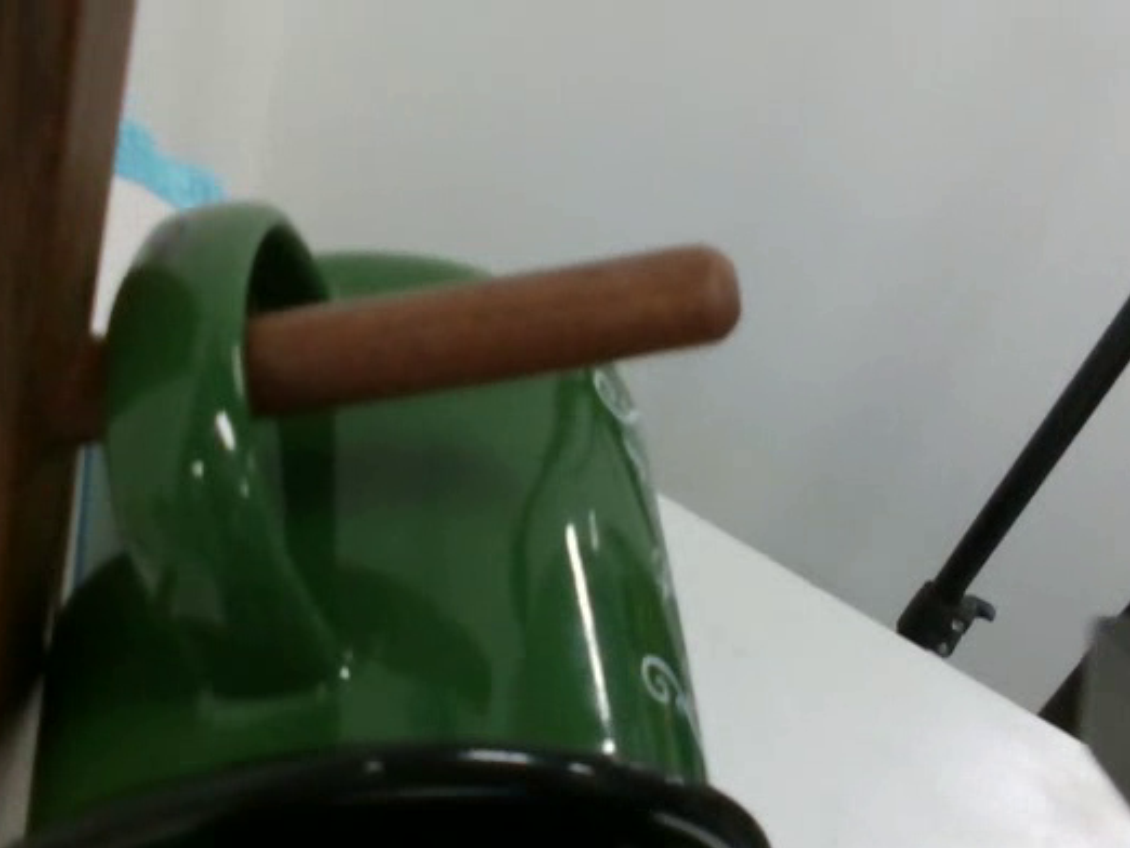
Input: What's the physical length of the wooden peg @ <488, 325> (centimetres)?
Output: Probably 4.5 centimetres.
